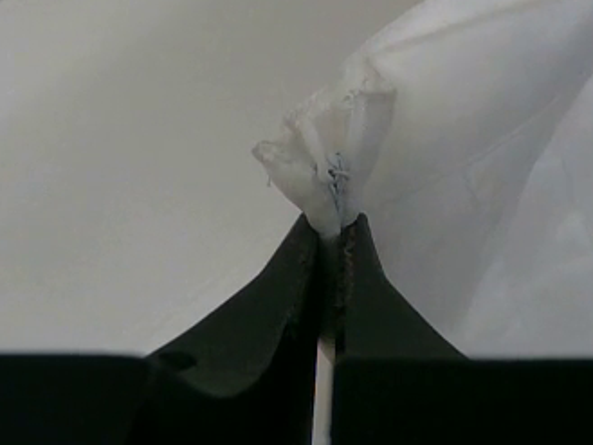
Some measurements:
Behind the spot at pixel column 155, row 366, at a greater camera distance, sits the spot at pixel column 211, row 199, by 431 mm.
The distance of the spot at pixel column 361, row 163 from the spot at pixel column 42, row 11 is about 420 mm.
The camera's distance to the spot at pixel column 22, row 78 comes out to 488 mm.
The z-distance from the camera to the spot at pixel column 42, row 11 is 495 mm.
